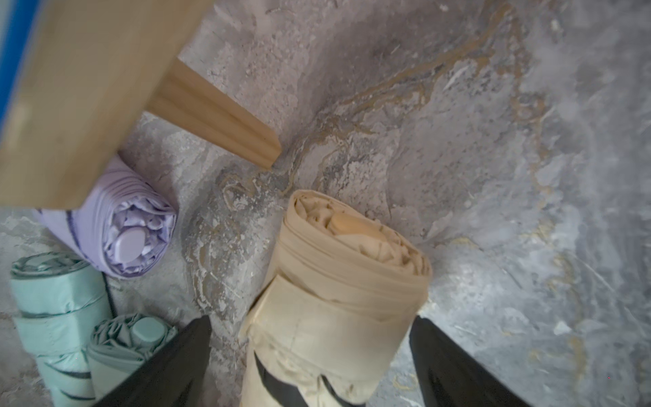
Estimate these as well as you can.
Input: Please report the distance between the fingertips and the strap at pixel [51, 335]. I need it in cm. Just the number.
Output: 21.5
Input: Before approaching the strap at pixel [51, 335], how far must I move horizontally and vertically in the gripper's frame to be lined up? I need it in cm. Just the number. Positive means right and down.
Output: (-19.7, 7.3)
